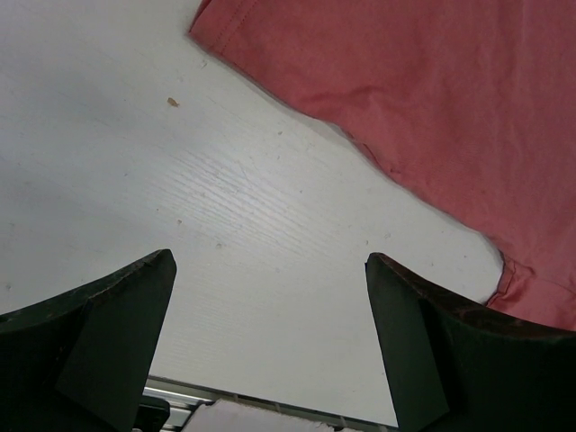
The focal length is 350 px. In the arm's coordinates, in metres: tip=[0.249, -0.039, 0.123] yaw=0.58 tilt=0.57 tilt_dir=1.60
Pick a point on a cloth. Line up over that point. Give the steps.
Cloth: pixel (453, 92)
Spot straight below the gripper: (224, 183)
Offset right in the image ≈ 0.172 m
Offset up in the image ≈ 0.057 m
Image right, in the arm's axes = (cos(yaw), sin(yaw)) = (cos(0.58), sin(0.58)) = (0.836, 0.548)
Image up, in the arm's axes = (-sin(yaw), cos(yaw)) = (-0.548, 0.836)
Move = offset right · image right + offset up · image up = 0.172 · (0.836, 0.548) + 0.057 · (-0.548, 0.836) = (0.113, 0.142) m
Goal = tip + move = (0.249, -0.039) + (0.113, 0.142) = (0.362, 0.103) m
Length of the move = √(0.113² + 0.142²) = 0.181 m
Lined up before the move (within 0.02 m)? 0.181 ≥ 0.02, so no
